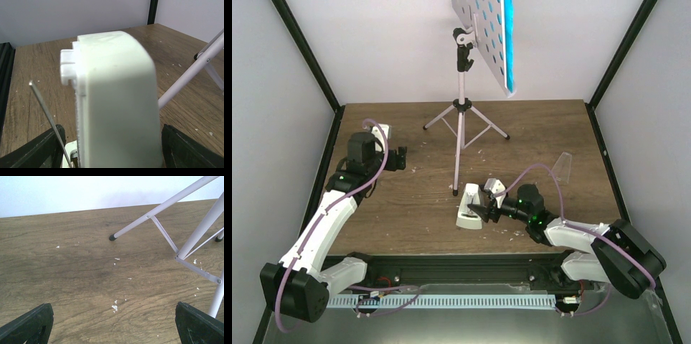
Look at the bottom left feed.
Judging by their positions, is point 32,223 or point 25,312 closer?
point 25,312

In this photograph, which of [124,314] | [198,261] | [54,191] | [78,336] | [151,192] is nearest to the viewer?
[78,336]

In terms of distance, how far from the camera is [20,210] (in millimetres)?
473

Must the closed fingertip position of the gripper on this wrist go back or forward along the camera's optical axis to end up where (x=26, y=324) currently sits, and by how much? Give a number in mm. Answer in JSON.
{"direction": "back", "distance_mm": 28}

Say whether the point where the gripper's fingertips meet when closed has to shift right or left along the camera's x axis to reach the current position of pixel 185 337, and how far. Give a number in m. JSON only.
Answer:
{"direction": "right", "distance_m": 0.043}

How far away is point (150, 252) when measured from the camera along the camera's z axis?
1.382ft

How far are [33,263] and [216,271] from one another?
0.525 metres

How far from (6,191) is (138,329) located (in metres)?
0.543

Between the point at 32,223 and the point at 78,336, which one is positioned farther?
the point at 32,223

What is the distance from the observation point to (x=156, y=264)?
0.399m

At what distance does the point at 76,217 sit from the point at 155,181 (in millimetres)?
308

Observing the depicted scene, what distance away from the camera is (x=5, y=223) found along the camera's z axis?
18.29 inches

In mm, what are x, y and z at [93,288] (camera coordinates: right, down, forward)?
(-51, 71, 350)

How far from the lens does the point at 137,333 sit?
298mm

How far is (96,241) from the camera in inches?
17.18

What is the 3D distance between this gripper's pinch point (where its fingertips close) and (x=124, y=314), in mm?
243

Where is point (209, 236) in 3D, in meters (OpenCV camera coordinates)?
(0.330, -0.085, 0.468)

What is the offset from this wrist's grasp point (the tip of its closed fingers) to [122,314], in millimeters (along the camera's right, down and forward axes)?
(21, 90, 224)

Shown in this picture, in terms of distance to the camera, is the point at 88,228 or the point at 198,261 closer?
the point at 198,261

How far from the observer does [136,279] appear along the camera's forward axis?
370 mm

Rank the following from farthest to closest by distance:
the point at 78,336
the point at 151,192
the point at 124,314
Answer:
the point at 151,192 → the point at 124,314 → the point at 78,336

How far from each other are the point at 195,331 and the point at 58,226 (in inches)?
18.92

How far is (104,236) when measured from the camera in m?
0.447

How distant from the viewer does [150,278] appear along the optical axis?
0.373 m

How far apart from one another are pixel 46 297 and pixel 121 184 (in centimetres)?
42.3

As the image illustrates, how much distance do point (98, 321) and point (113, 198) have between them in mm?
419

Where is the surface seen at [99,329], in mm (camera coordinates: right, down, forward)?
(-31, 150, 301)
